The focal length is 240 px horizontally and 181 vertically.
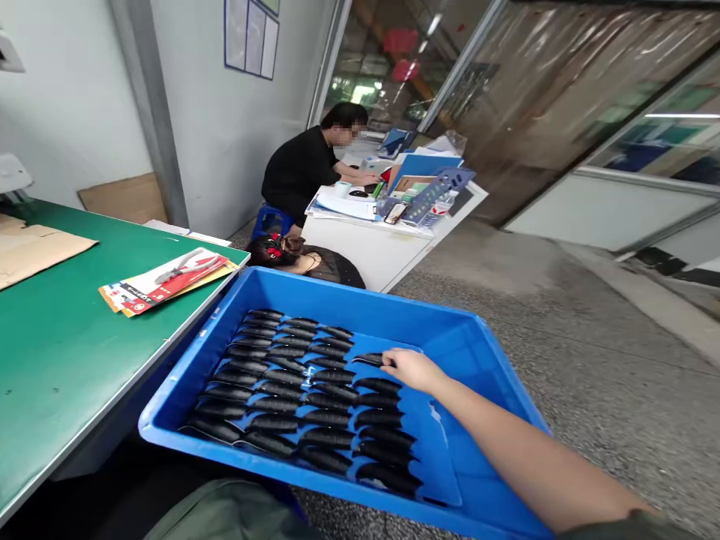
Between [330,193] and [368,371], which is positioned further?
[330,193]

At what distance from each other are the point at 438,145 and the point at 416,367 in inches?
50.08

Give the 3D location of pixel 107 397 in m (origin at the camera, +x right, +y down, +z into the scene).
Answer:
(-0.275, 0.193, 0.189)

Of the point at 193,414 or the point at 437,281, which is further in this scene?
the point at 437,281

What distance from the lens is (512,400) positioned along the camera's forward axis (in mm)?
513

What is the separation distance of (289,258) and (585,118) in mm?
3860

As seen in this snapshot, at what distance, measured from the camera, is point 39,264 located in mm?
247

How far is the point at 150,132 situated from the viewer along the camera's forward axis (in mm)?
650

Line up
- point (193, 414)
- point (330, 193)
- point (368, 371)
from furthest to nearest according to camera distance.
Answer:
1. point (330, 193)
2. point (368, 371)
3. point (193, 414)

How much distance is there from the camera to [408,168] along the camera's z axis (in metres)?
1.152

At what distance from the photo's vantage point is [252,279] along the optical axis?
530mm

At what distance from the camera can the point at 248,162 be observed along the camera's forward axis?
170.5 centimetres

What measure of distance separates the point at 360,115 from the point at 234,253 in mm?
1478

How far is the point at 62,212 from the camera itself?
38.0cm

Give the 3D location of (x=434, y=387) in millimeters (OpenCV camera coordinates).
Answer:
(113, 262, 473)

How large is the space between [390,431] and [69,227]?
89.7 cm

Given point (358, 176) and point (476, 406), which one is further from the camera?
point (358, 176)

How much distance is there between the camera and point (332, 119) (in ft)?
4.483

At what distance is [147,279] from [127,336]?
11.7 cm

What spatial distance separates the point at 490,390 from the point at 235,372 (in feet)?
1.641

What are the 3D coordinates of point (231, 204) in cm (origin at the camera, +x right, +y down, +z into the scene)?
(-101.9, -72.0, 170.1)

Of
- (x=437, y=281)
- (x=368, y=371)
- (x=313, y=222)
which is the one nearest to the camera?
(x=368, y=371)

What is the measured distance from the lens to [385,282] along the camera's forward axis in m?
1.399
